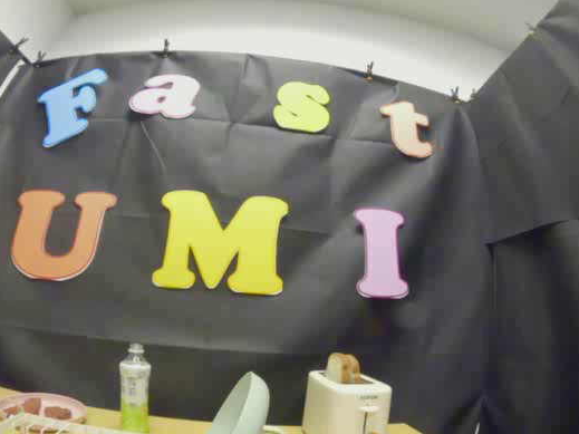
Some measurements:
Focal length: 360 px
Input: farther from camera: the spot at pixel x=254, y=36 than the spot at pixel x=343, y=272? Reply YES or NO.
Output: YES
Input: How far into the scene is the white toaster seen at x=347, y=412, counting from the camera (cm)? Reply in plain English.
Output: Relative to the camera, the white toaster seen at x=347, y=412 sits at a depth of 52.8 centimeters.
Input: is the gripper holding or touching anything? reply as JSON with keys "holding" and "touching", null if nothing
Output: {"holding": null, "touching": null}
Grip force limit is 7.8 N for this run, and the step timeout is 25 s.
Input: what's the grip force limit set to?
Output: The grip force limit is 7.8 N.
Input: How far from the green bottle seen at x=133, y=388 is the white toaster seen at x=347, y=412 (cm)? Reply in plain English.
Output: distance from the white toaster seen at x=347, y=412 to the green bottle seen at x=133, y=388 is roughly 39.7 centimeters
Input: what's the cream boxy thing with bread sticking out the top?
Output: It's a toaster.
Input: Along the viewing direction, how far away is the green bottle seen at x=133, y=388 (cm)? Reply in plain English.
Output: From where the picture was taken, the green bottle seen at x=133, y=388 is about 53.7 centimeters away.
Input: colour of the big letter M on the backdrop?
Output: Yellow
